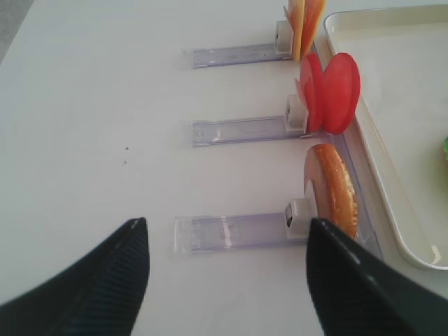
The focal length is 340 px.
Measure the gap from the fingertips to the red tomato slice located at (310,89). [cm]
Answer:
~25 cm.
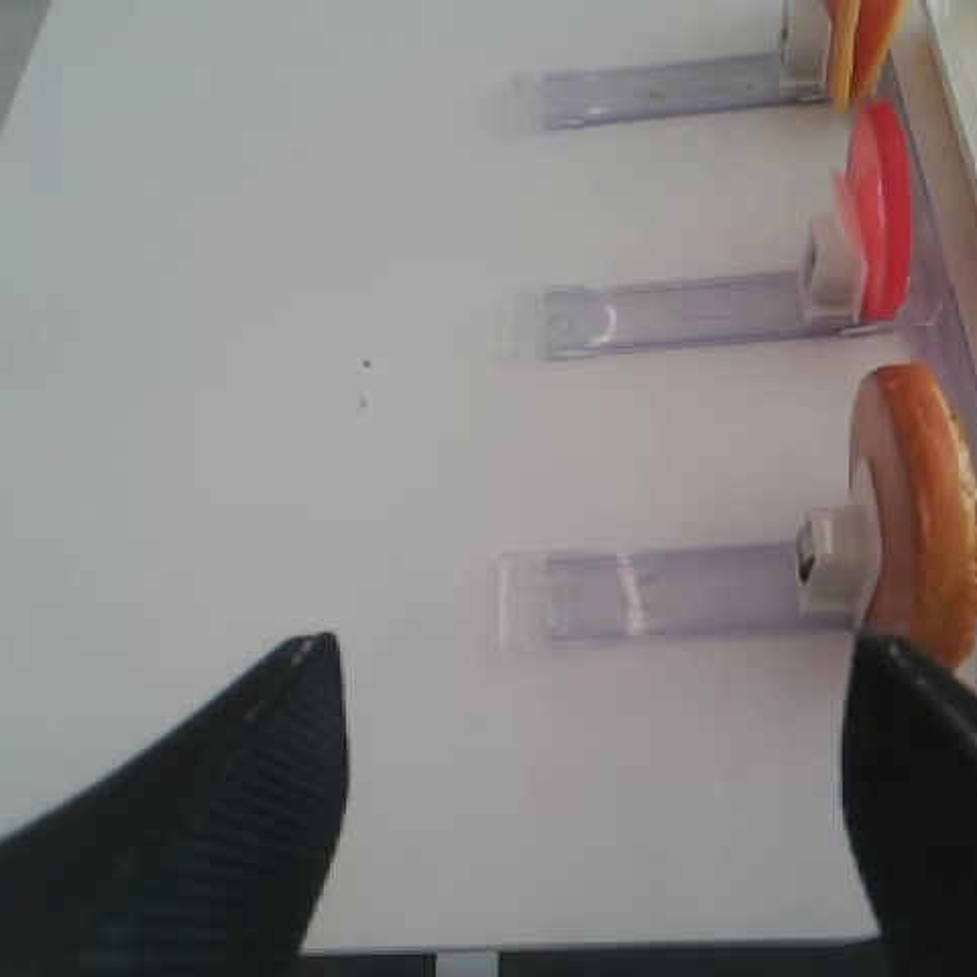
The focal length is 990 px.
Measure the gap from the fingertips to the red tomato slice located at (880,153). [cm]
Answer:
~28 cm.
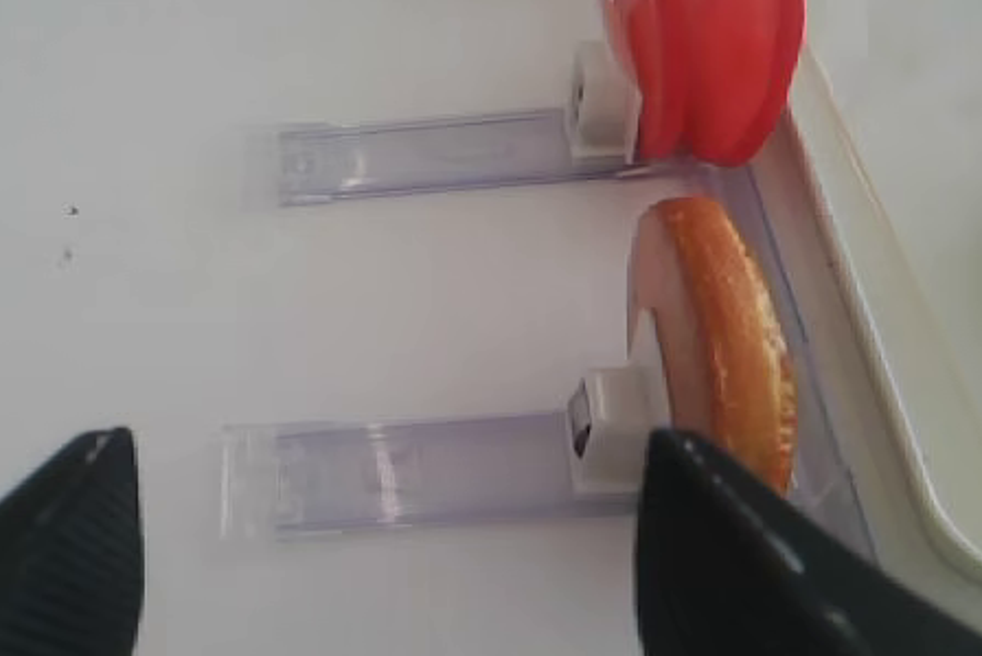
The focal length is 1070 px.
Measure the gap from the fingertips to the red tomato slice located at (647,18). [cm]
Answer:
~25 cm.
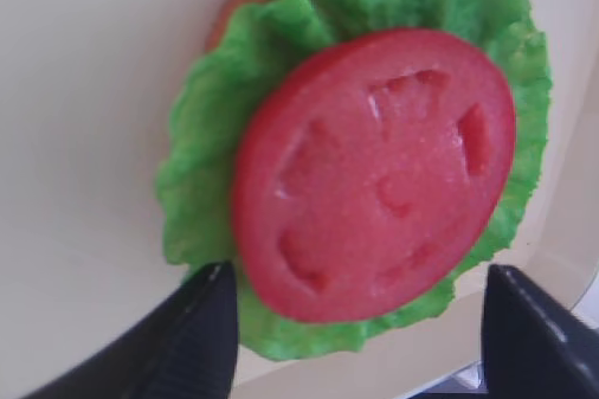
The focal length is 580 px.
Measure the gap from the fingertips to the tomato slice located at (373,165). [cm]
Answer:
~3 cm.
